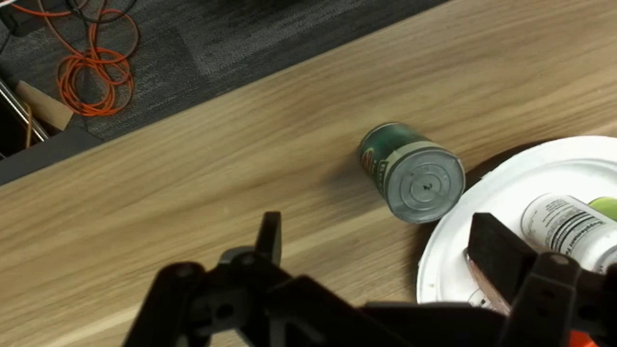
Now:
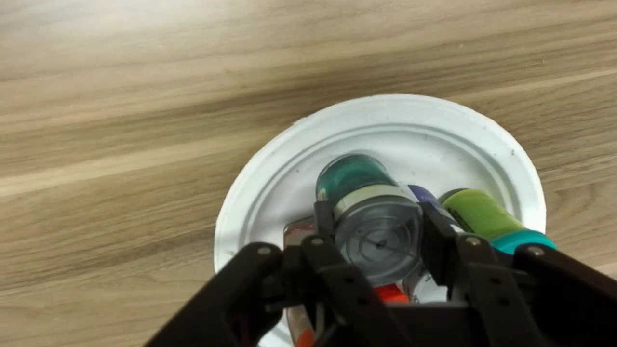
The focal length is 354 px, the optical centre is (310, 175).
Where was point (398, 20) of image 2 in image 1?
[550, 82]
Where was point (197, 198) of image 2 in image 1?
[396, 246]
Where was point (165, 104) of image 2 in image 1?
hidden
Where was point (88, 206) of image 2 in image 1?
[314, 267]
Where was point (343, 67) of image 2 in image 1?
[508, 125]
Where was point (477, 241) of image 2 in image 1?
on the gripper
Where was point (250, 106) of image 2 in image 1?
hidden
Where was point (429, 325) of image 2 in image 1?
on the gripper
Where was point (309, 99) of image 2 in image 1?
[482, 154]
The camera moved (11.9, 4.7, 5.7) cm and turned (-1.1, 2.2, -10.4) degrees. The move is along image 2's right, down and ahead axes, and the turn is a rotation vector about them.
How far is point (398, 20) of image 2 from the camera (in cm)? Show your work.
In image 1: (550, 82)
Lens distortion: small
Without the rotation = (550, 82) rotated by (1.1, -2.2, 10.4) degrees = (545, 120)
Disparity in x = 545 - 398 = 147 px
Pixels from centre = 545 - 310 = 235 px
Depth = (focal length * move right - pixels from centre * move ahead) / disparity = (354 * 11.9 - 235 * 5.7) / 147 = (4212.6 - 1339.5) / 147 = 2873.1 / 147 = 19.5 cm
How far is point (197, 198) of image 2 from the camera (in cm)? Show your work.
In image 1: (396, 246)
Lens distortion: small
Without the rotation = (396, 246) rotated by (1.1, -2.2, 10.4) degrees = (368, 251)
Disparity in x = 368 - 197 = 171 px
Pixels from centre = 368 - 310 = 58 px
Depth = (focal length * move right - pixels from centre * move ahead) / disparity = (354 * 11.9 - 58 * 5.7) / 171 = (4212.6 - 330.6) / 171 = 3882 / 171 = 22.7 cm
